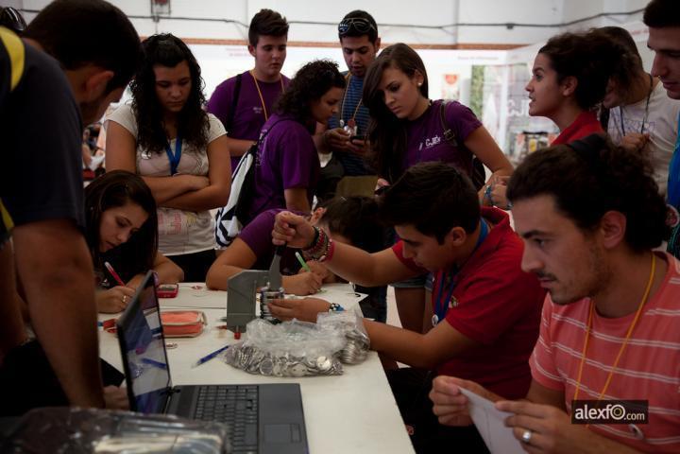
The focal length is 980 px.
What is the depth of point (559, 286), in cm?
181.2
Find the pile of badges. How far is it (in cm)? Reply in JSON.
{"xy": [282, 363], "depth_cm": 208.8}
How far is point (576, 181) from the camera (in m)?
1.79
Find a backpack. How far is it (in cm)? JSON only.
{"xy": [239, 196], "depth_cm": 322.7}
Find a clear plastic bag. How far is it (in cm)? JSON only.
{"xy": [288, 349], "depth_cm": 212.3}
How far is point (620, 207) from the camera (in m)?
1.79
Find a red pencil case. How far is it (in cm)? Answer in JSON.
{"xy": [174, 323], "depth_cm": 231.3}
